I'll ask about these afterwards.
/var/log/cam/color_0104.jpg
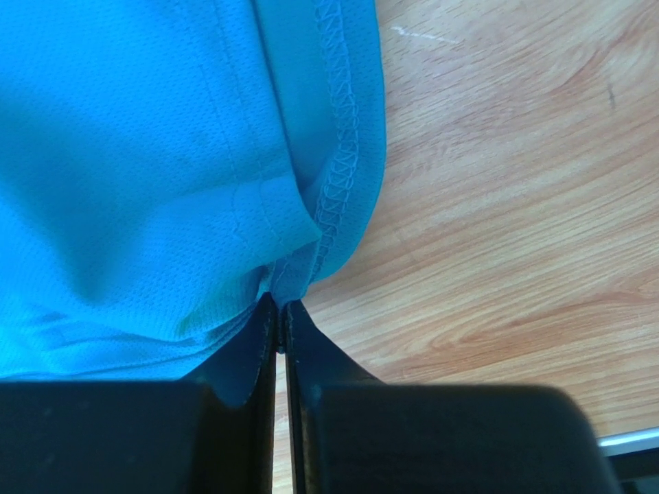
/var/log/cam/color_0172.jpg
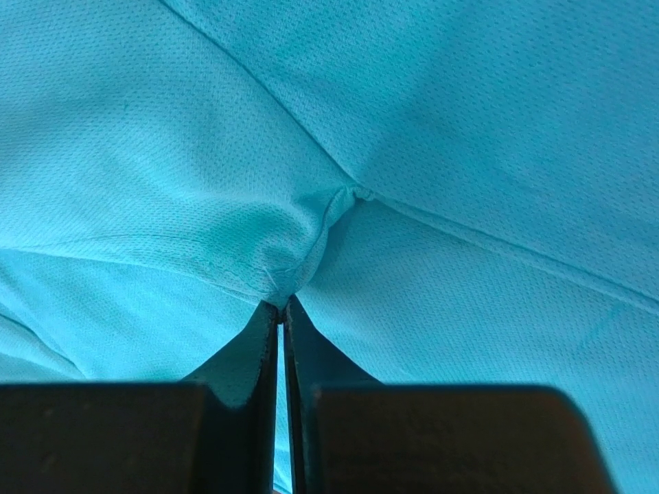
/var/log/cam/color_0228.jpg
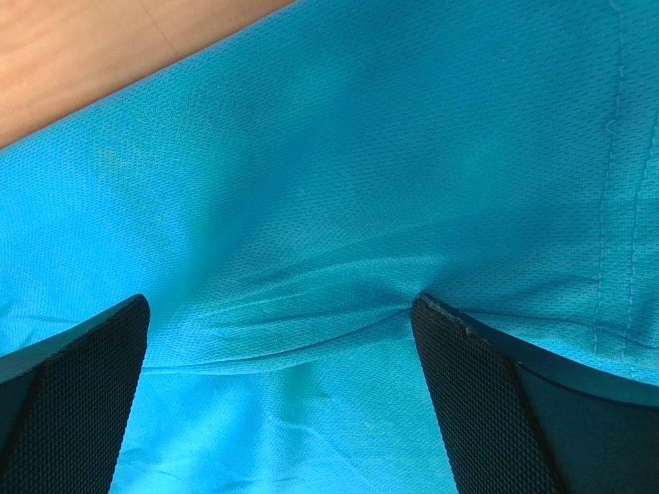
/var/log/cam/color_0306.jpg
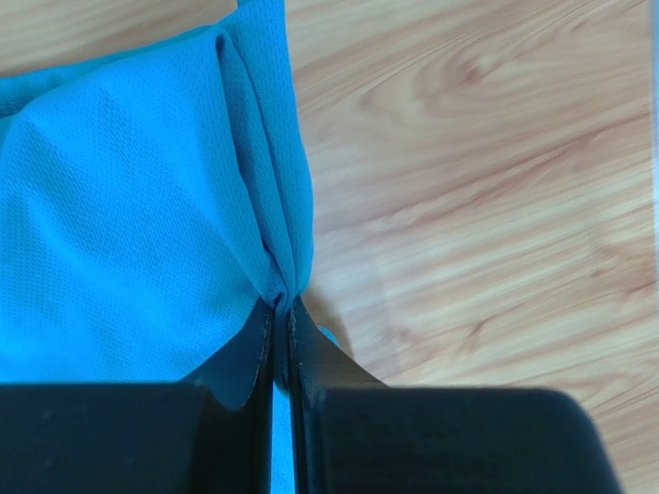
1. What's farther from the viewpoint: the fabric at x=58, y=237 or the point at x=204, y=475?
The fabric at x=58, y=237.
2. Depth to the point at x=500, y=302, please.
Approximately 9.1 in.
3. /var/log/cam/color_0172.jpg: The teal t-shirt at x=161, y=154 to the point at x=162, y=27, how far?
Approximately 1.3 in.
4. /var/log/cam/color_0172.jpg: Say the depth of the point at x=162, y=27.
Approximately 4.4 in.
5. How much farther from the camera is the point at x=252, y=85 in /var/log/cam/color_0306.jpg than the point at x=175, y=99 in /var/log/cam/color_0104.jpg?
1.4 in.
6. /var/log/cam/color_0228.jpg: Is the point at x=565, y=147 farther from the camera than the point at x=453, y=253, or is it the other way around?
The point at x=453, y=253.
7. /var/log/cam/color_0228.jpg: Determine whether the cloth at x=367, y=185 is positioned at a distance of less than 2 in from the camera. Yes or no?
No.
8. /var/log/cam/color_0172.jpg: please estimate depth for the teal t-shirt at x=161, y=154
Approximately 5.0 in.
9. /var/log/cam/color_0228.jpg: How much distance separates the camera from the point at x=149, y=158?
Approximately 5.7 in.
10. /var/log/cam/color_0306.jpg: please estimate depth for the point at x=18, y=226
Approximately 6.1 in.
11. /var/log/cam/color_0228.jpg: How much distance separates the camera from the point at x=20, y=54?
Approximately 5.4 in.
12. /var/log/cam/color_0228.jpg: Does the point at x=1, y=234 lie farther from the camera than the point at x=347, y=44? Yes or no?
Yes.
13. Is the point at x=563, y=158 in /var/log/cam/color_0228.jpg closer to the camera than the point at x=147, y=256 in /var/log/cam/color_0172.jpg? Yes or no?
Yes.
